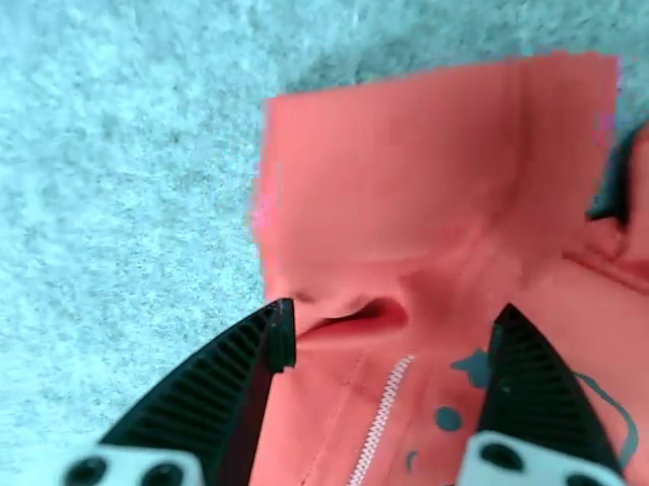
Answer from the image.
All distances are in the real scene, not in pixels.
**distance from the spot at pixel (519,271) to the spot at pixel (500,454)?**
approximately 7.1 cm

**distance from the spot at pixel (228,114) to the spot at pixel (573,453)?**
approximately 11.0 cm

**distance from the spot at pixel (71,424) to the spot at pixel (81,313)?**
approximately 7.9 cm

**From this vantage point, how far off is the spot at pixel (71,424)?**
approximately 21.9 cm

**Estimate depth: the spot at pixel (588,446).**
approximately 7.8 cm

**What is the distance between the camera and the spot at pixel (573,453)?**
approximately 7.7 cm

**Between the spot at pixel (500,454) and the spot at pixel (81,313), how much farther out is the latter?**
approximately 9.9 cm

